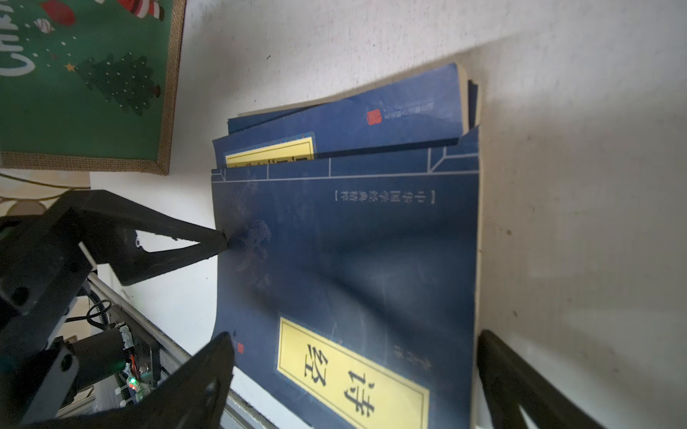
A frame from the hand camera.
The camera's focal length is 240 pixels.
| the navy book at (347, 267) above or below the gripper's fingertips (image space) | above |
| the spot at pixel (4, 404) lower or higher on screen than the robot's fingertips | lower |
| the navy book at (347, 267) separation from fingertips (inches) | 1.5 |
